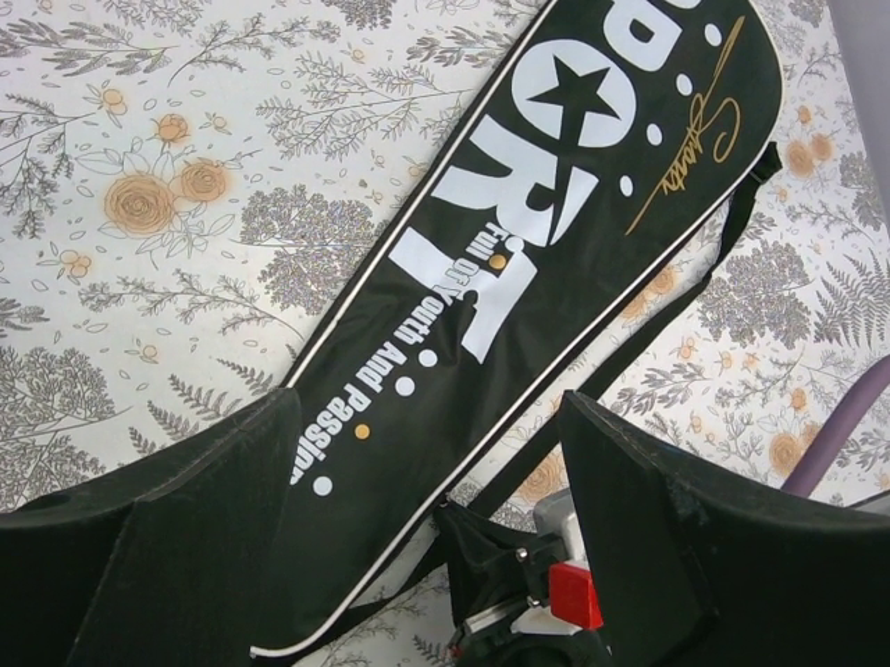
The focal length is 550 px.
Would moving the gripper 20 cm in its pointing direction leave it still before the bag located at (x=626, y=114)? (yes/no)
Yes.

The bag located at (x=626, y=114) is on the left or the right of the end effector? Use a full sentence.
Aligning the TCP with the bag located at (x=626, y=114) requires a shift to the right.

